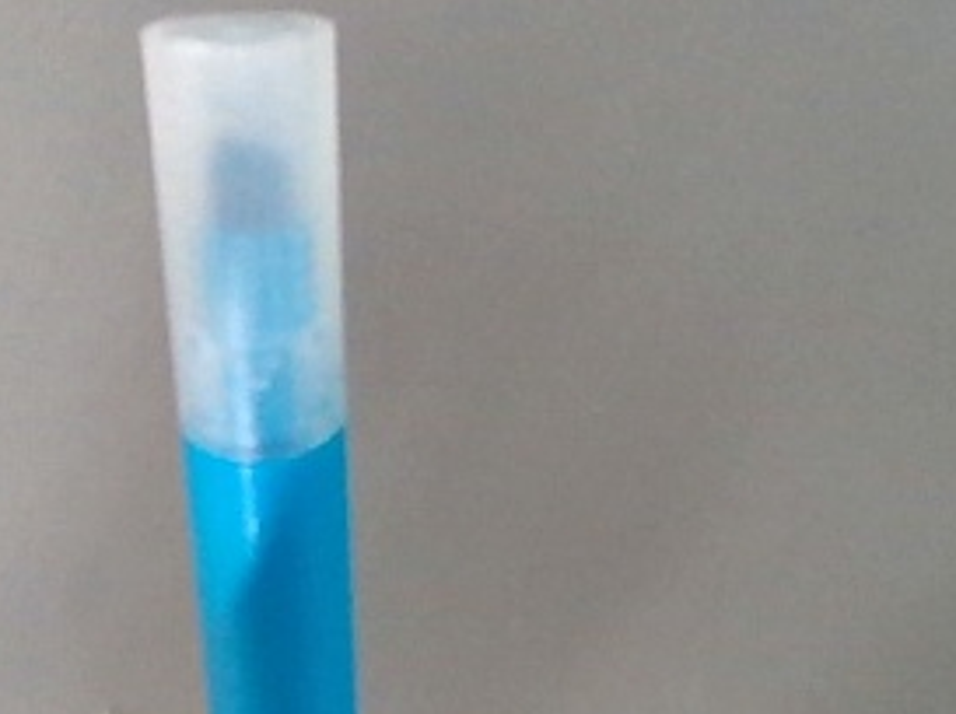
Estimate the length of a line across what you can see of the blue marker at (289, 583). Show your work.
Real size ≈ 1.5 cm
Endpoints: (198, 592), (351, 578)
Apparent size = √((351 - 198)² + (592 - 578)²) = 154 px
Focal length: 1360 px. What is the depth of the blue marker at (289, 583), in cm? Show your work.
Depth = focal length · real size / apparent size = 1360 · 1.5 / 154 = 13.2 cm
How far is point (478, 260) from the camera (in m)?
0.518
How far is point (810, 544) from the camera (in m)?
0.637
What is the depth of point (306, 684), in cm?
13.3
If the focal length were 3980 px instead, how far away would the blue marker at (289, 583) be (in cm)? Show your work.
Depth = focal length · real size / apparent size = 3980 · 1.5 / 154 = 38.8 cm
